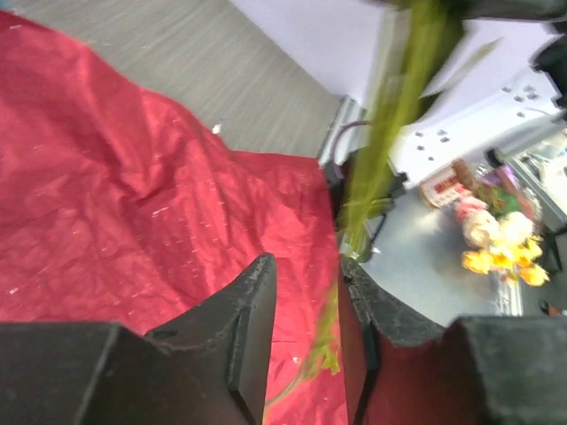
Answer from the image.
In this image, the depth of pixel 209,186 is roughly 442 millimetres.
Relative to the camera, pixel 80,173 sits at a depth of 386 millimetres.
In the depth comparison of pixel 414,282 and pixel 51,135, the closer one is pixel 51,135.
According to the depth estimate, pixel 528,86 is 418 millimetres from the camera.
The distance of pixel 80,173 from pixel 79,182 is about 9 millimetres.
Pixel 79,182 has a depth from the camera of 384 millimetres.
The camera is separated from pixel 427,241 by 714 millimetres.
